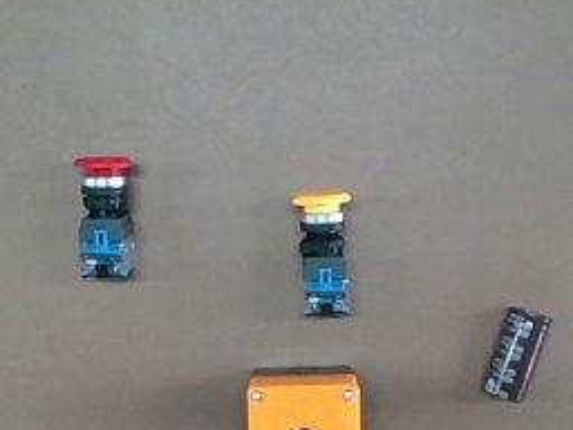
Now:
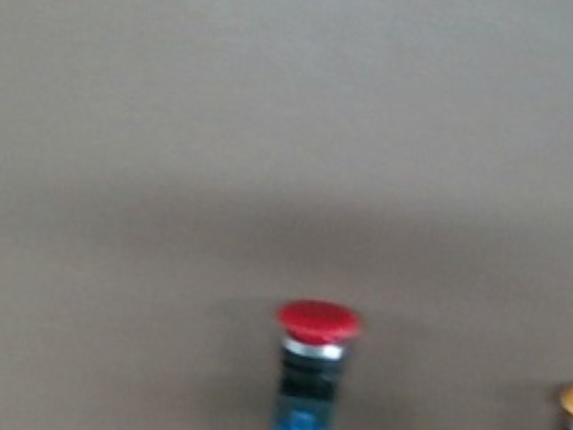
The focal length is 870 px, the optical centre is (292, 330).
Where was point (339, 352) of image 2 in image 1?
[122, 182]
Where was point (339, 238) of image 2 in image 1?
[116, 110]
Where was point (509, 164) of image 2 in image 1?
[226, 39]
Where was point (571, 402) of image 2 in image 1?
[298, 197]
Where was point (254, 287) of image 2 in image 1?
[62, 156]
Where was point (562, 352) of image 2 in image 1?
[292, 172]
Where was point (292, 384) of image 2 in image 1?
[92, 214]
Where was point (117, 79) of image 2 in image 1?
out of view
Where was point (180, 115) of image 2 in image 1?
out of view
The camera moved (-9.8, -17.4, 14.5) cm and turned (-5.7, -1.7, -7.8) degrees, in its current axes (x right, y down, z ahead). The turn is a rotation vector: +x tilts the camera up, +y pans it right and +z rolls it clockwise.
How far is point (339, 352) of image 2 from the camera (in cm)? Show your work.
In image 1: (122, 182)
Lens distortion: small
Corrected for the turn = (122, 182) rotated by (5.7, 1.7, 7.8) degrees = (173, 72)
Parallax in y = 72 - 352 = -280 px
Pixels from centre = 72 - 330 = -258 px
Depth = (focal length · move down - pixels from centre · move ahead) / parallax = (870 · (-17.4) - (-258) · 14.5) / (-280) = (-15138 - (-3741)) / (-280) = -11397 / (-280) = 40.7 cm
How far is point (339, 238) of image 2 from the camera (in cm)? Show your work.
In image 1: (116, 110)
Lens distortion: small
Corrected for the turn = (116, 110) rotated by (5.7, 1.7, 7.8) degrees = (176, -4)
Parallax in y = -4 - 238 = -242 px
Pixels from centre = -4 - 330 = -334 px
Depth = (focal length · move down - pixels from centre · move ahead) / parallax = (870 · (-17.4) - (-334) · 14.5) / (-242) = (-15138 - (-4843)) / (-242) = -10295 / (-242) = 42.5 cm
